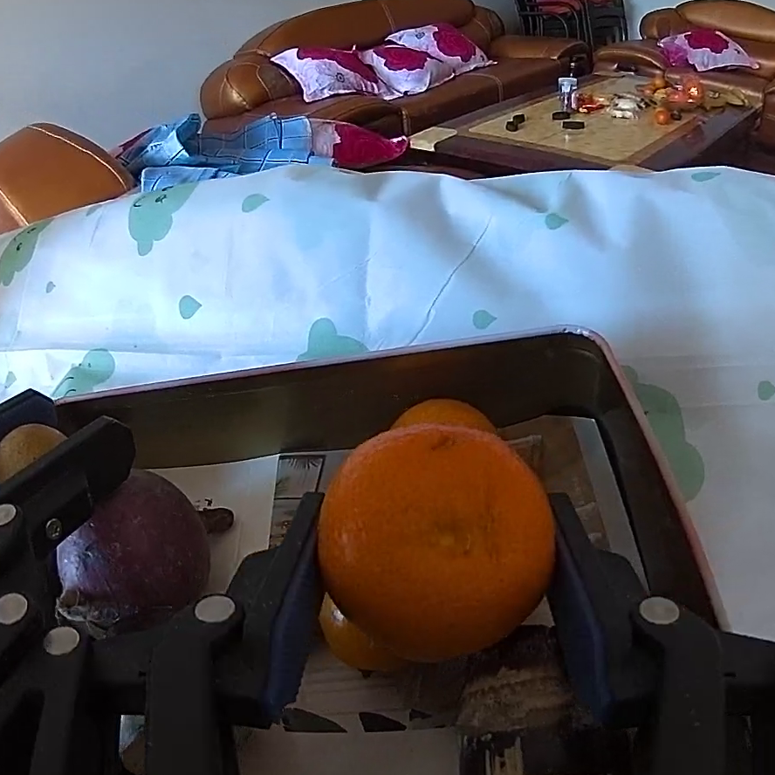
Splitting the picture with one vertical line so the orange at [435, 529] and the purple round fruit at [134, 565] land on different sides, which side gets the purple round fruit at [134, 565]: right or left?
=> left
On which side should I place a label so it stays clear of the purple round fruit at [134, 565], left or right?
=> right
